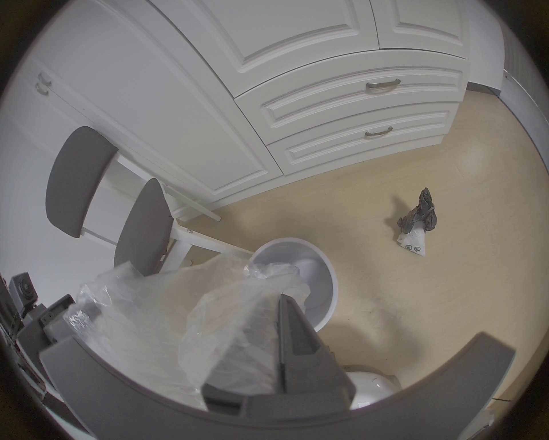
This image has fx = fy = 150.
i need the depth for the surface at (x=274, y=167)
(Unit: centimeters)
Around 57.6 cm
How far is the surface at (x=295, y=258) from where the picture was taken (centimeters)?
Around 47.7 cm
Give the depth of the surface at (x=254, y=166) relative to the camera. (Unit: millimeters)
Around 562 mm
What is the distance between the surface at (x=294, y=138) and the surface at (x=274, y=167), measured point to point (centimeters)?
Around 15.3 cm
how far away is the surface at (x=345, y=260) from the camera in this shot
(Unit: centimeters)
Around 48.2 cm
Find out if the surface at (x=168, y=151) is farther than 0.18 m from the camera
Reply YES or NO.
YES
